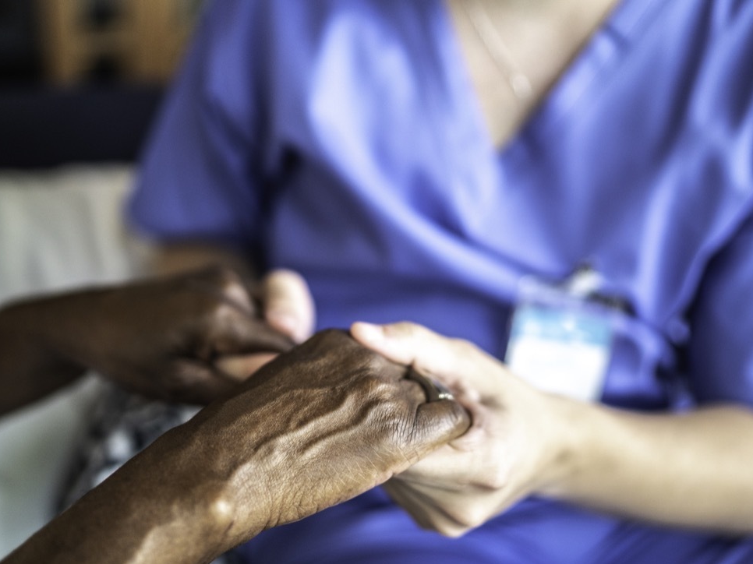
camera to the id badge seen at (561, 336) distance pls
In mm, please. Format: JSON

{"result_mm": 1033}

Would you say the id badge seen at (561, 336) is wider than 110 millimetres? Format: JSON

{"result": false}

